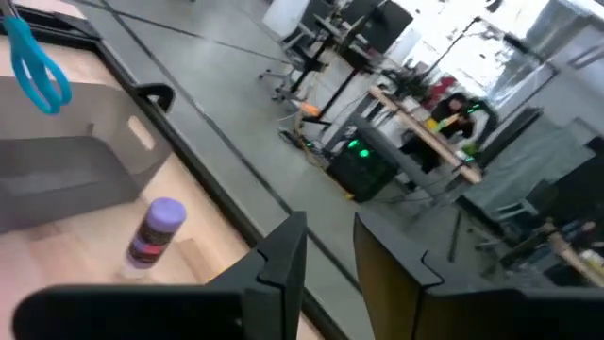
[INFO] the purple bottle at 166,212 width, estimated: 3 cm
